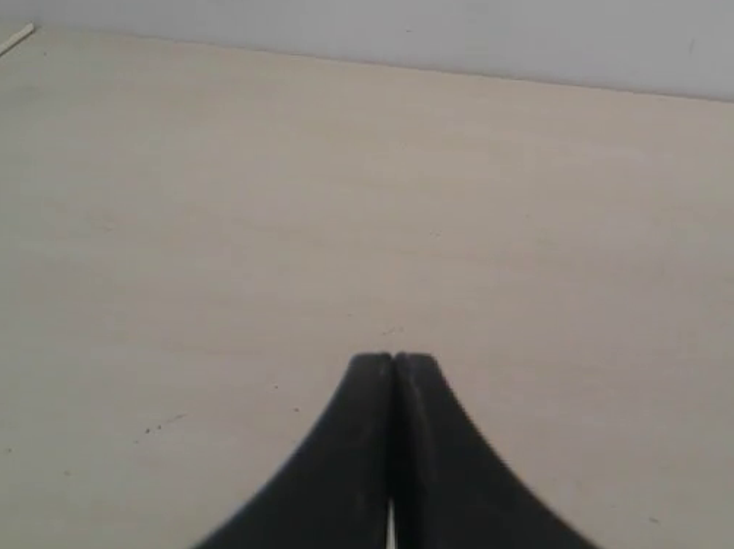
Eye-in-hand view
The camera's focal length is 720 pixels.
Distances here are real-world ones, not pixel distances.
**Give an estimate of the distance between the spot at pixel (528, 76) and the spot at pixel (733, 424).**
40.1 centimeters

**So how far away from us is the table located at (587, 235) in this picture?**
46.1 centimeters

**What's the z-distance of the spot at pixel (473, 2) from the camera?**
61.3 centimeters

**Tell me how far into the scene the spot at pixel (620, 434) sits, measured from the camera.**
34.1 centimeters

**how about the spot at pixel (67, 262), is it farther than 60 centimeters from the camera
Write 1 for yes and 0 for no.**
0

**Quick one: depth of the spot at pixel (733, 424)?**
34.9 centimeters

